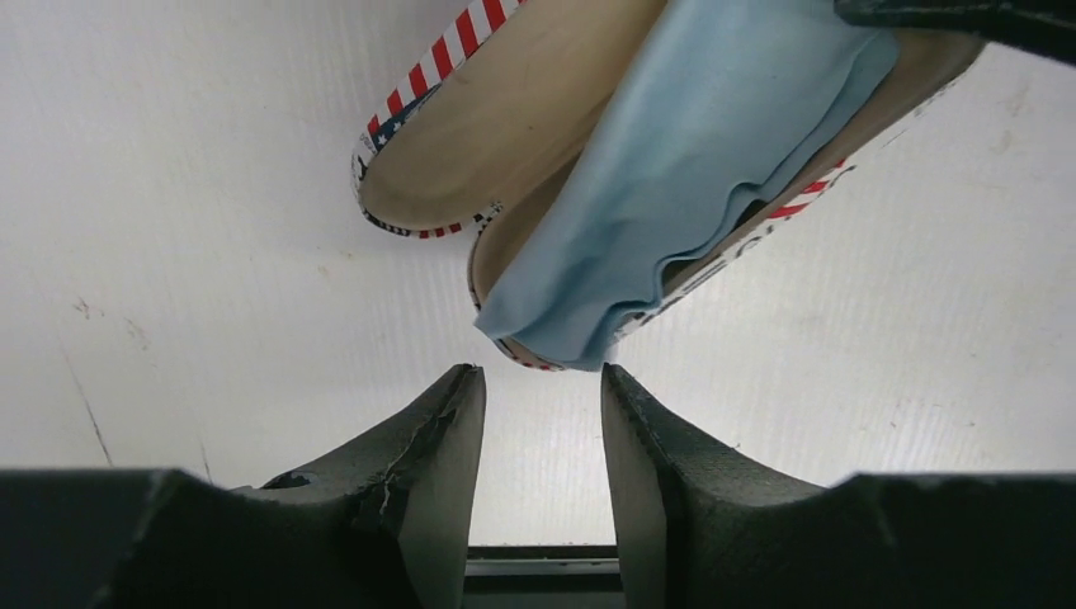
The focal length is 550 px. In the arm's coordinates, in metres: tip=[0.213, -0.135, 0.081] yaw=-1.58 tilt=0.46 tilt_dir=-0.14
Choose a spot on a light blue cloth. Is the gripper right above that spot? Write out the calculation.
Light blue cloth: at (753, 76)
Spot straight below the gripper: (546, 361)
Offset right in the picture ≈ 0.061 m
Offset up in the picture ≈ 0.079 m
Picture right, in the arm's axes = (cos(yaw), sin(yaw)) = (cos(-1.58), sin(-1.58)) = (-0.009, -1.000)
Picture up, in the arm's axes = (-sin(yaw), cos(yaw)) = (1.000, -0.009)
Move = offset right · picture right + offset up · picture up = 0.061 · (-0.009, -1.000) + 0.079 · (1.000, -0.009) = (0.078, -0.062) m
Goal = tip + move = (0.213, -0.135) + (0.078, -0.062) = (0.291, -0.197) m
Distance to move = √(0.078² + (-0.062)²) = 0.100 m
Lined up (within 0.02 m)? 0.100 ≥ 0.02, so no
